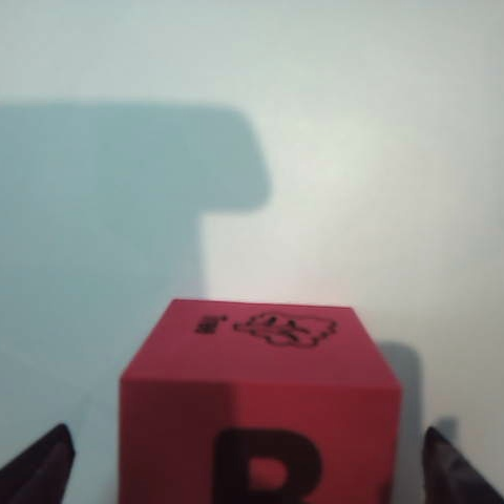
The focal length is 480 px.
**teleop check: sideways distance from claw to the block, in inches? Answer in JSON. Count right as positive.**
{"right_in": 0.1}

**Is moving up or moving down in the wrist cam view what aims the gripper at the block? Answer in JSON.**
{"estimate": "up"}

